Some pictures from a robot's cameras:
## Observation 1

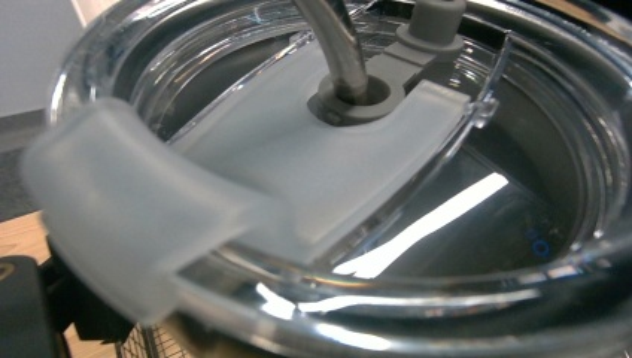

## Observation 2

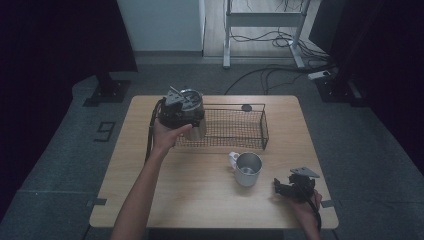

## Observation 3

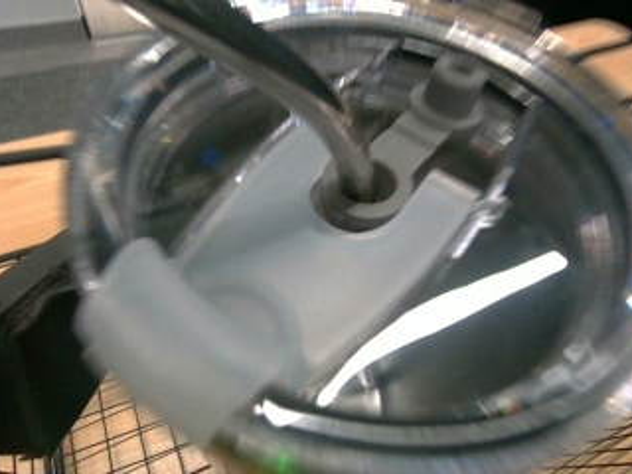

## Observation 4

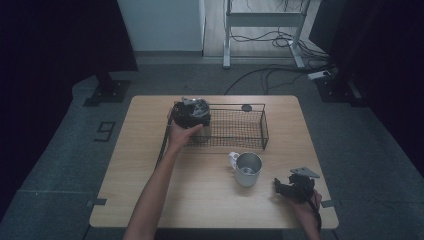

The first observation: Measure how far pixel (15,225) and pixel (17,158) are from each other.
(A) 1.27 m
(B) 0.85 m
(A) 1.27 m

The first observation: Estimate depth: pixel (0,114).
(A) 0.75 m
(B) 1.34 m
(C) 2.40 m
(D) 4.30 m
(B) 1.34 m

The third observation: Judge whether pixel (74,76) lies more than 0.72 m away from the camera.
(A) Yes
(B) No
(A) Yes

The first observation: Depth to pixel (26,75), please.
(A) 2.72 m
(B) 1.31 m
(B) 1.31 m

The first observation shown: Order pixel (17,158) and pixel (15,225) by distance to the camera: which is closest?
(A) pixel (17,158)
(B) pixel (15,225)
(B) pixel (15,225)

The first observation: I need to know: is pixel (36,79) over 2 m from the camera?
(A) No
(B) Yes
(A) No

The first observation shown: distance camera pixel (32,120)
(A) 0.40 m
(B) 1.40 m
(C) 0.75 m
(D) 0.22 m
(B) 1.40 m

